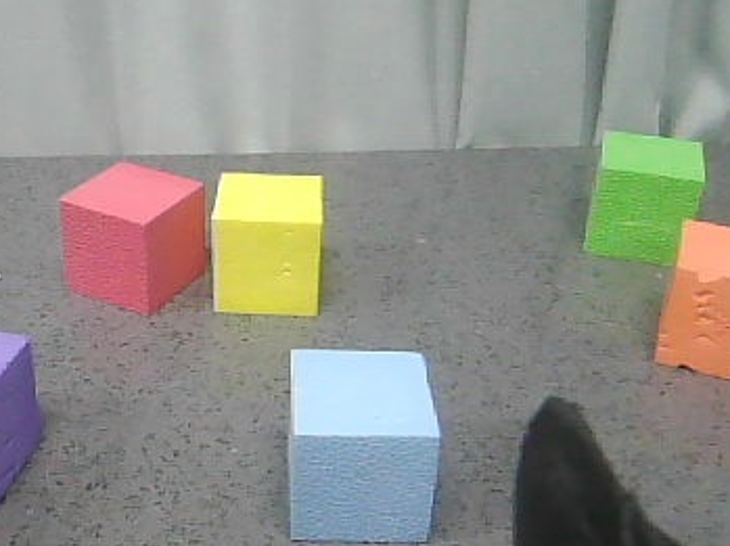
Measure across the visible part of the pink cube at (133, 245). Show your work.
True size ~ 9.1 cm
Edges: (131, 163), (136, 310)
Apparent size = sqrt((136 - 131)**2 + (310 - 163)**2) = 147 px
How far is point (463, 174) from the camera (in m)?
0.76
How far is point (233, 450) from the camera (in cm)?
48.9
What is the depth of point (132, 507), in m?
0.46
